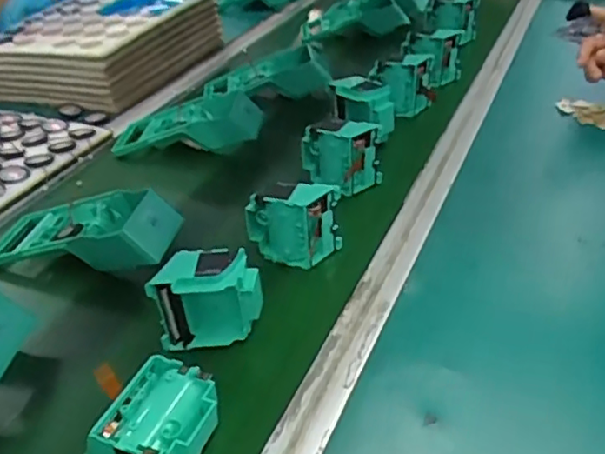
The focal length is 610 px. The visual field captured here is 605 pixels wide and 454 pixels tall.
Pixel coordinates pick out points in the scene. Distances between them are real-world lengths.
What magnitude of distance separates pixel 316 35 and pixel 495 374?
64.9 centimetres

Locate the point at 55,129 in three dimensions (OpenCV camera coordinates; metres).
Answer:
(-0.333, -0.132, 0.822)

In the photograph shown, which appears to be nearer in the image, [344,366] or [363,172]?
[344,366]

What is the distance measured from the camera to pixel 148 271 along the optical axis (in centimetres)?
57.1

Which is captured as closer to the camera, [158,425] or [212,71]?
[158,425]

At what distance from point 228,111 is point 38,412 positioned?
437 millimetres

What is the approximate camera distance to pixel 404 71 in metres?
0.775

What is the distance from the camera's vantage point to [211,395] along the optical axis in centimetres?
41.7

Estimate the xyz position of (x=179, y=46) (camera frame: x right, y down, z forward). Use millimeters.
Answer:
(-210, -308, 1043)

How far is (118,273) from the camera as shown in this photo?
1.912ft

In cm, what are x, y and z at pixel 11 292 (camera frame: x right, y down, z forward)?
(-28.4, 6.4, 59.6)

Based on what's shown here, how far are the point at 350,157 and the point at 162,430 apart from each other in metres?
0.353

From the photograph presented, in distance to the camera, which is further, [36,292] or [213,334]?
[36,292]

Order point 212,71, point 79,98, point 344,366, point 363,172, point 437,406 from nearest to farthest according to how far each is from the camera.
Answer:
point 344,366
point 363,172
point 437,406
point 79,98
point 212,71

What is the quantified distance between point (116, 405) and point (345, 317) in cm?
19.5

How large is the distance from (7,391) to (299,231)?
0.272 meters

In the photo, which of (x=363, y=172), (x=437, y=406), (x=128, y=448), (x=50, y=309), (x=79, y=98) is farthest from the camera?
(x=79, y=98)

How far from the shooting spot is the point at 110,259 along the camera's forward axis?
566 millimetres

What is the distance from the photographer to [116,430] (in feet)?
1.317

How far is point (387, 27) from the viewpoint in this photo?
40.31 inches

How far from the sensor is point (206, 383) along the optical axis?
42.4 cm

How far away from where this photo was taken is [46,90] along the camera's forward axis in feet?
2.930

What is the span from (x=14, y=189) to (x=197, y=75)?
43.7 cm
